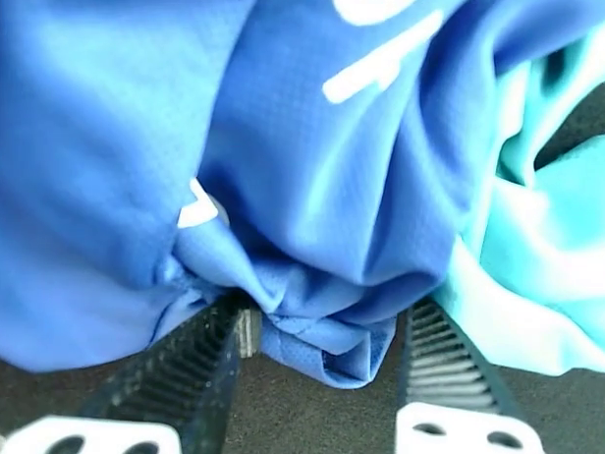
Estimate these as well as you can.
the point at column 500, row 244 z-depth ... 5.0 in
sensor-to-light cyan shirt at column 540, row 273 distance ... 4.7 in
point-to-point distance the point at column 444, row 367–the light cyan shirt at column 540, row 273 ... 1.9 in
